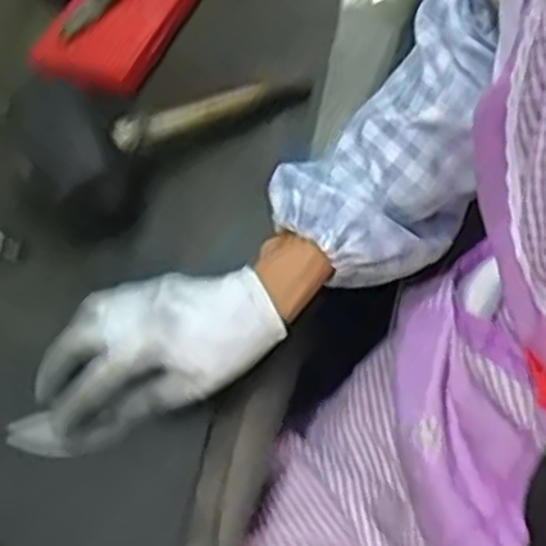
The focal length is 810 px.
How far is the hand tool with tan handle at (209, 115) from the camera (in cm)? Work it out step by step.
Edge pixels: (112, 138), (311, 88)
True size ≈ 16.4 cm
Size in pixels = √((311 − 112)² + (138 − 88)²) = 205 px
Depth = focal length × true size / size in pixels = 810 × 16.4 / 205 = 64.8 cm
